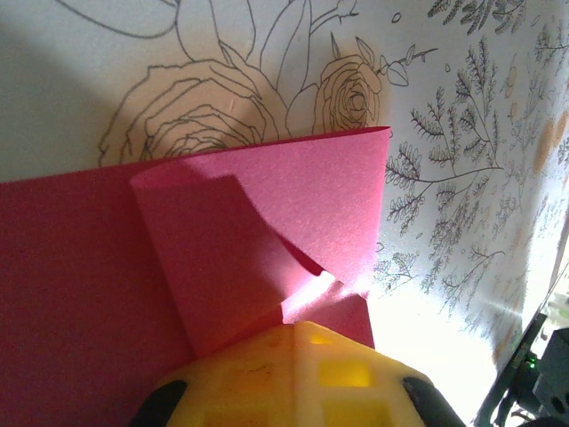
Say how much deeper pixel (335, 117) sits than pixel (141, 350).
0.8 inches
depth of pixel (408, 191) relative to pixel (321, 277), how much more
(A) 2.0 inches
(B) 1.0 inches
B
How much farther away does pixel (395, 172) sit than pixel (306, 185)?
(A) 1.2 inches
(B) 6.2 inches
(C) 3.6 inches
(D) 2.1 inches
A
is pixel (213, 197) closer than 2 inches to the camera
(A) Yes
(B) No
B
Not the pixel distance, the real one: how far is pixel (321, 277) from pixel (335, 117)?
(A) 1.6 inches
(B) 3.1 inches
A
